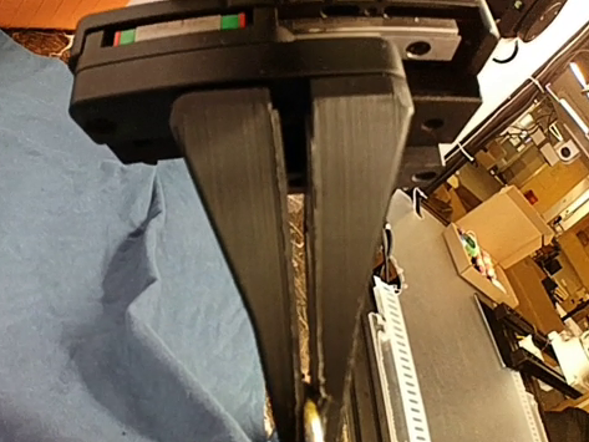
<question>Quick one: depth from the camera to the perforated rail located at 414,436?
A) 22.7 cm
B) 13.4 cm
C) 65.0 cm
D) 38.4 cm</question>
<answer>D) 38.4 cm</answer>
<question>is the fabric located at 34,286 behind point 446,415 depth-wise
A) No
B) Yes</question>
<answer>A) No</answer>
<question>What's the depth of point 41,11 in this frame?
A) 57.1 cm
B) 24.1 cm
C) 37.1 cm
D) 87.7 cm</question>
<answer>C) 37.1 cm</answer>
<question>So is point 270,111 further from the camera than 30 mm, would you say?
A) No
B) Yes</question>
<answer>B) Yes</answer>
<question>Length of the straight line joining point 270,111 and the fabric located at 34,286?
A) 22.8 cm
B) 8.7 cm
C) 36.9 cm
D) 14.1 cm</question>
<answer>A) 22.8 cm</answer>
